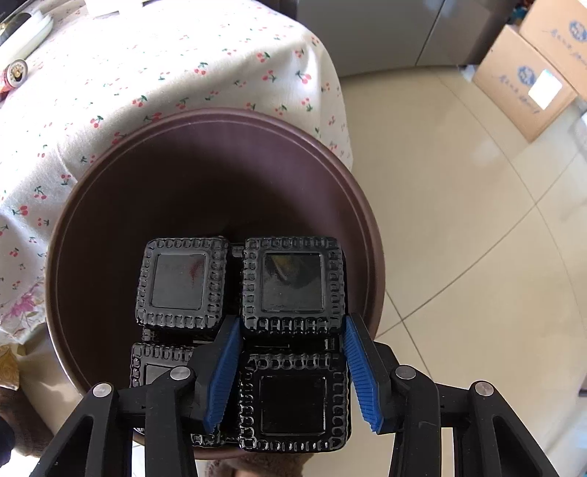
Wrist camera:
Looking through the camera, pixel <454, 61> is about 59.8 cm away.
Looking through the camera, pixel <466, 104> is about 59.9 cm away.
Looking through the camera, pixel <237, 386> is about 9.6 cm away.
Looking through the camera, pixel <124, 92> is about 15.9 cm away.
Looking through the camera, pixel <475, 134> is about 55.7 cm away.
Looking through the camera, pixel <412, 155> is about 48.5 cm away.
